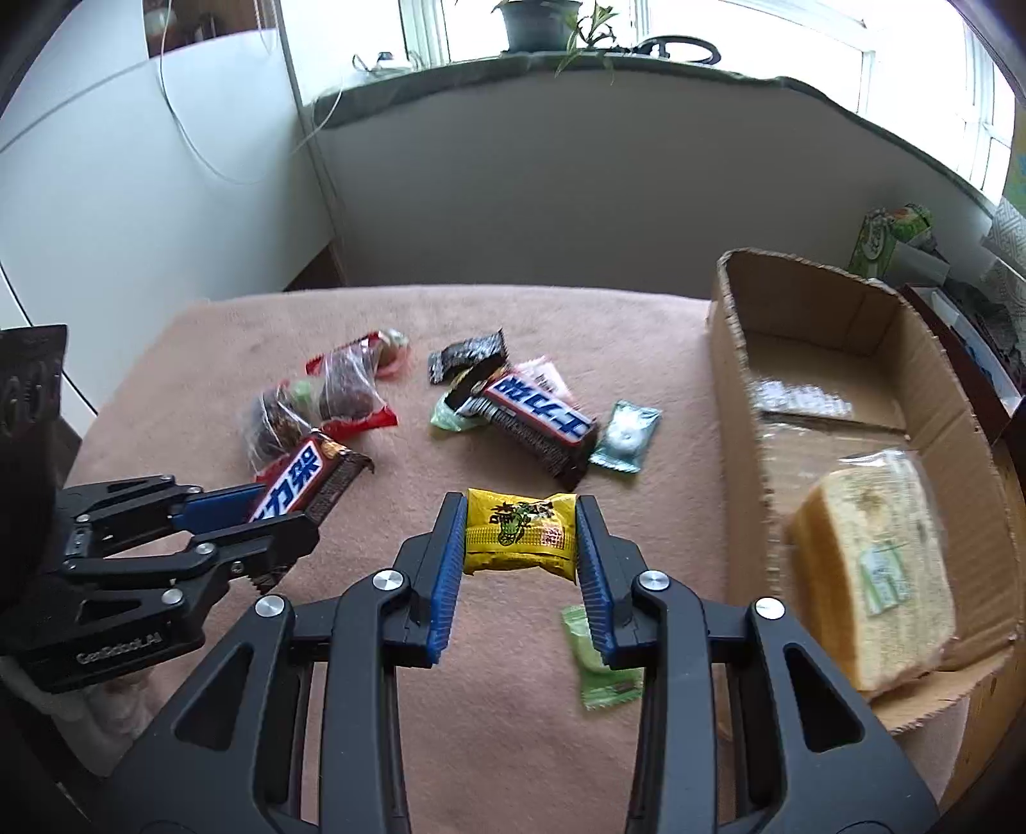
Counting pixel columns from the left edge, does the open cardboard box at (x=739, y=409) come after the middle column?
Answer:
yes
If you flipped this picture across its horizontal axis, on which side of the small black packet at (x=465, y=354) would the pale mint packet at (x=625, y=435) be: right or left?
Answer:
right
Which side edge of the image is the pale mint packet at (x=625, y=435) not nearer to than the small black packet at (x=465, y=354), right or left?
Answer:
left
